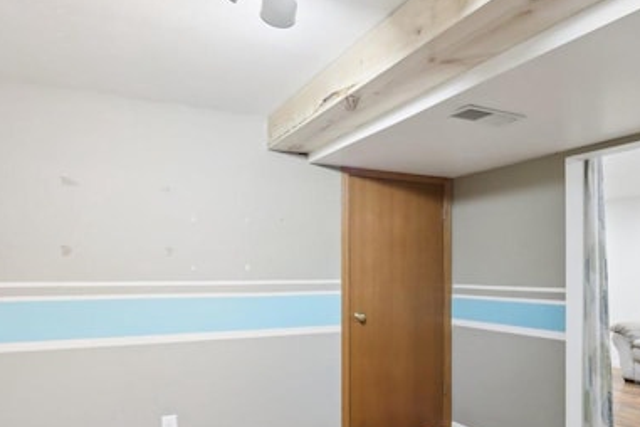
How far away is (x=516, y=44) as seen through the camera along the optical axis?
1.75m

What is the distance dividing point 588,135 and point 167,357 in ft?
9.00

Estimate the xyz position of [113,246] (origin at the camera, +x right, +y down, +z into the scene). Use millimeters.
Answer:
(-1152, 204, 3089)

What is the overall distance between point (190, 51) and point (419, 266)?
7.32 feet

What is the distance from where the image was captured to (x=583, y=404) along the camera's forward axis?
288cm

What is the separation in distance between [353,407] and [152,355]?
4.61 ft

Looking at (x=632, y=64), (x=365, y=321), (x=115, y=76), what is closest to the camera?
(x=632, y=64)

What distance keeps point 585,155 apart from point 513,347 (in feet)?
4.44

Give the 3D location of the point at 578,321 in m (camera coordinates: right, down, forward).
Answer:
(1.61, 0.67, 2.92)

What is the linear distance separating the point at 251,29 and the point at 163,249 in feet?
4.99

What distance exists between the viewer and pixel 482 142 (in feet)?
9.46

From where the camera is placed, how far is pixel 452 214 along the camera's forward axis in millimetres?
3990

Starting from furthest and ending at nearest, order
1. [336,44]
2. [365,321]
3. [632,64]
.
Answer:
[365,321], [336,44], [632,64]

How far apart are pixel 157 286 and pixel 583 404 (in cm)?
272

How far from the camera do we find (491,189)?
11.9 ft

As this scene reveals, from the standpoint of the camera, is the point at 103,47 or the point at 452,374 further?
the point at 452,374

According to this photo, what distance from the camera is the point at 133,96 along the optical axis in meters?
3.17

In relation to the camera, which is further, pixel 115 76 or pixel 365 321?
pixel 365 321

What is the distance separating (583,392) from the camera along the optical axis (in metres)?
2.89

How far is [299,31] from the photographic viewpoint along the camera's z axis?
2.17 meters

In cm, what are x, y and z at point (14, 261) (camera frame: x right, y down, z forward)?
(-157, 27, 291)

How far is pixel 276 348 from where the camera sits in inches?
133

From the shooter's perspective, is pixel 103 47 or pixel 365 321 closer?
pixel 103 47
